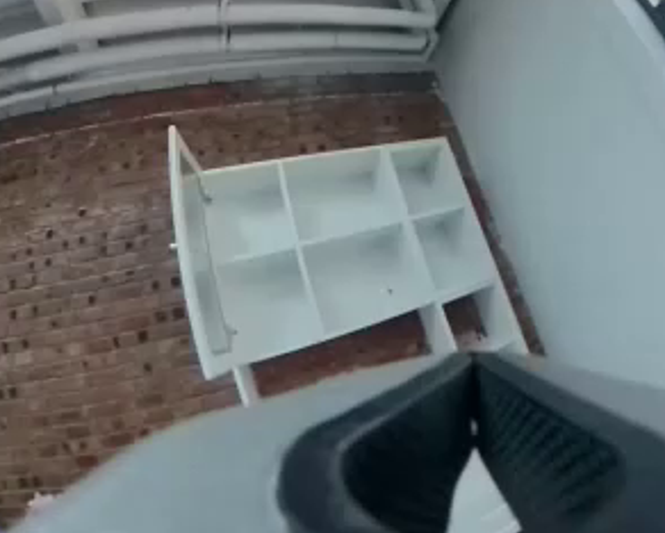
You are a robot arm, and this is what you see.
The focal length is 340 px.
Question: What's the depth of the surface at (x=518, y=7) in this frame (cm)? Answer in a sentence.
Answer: The z-distance from the camera to the surface at (x=518, y=7) is 114 cm.

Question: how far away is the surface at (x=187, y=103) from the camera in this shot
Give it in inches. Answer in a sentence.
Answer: The depth of the surface at (x=187, y=103) is 66 in.

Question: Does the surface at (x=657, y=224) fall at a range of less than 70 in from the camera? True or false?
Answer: True

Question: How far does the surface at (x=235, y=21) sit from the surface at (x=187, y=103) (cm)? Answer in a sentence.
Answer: The segment joining the surface at (x=187, y=103) and the surface at (x=235, y=21) has a length of 54 cm.

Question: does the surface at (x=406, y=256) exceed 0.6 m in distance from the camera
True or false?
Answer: True

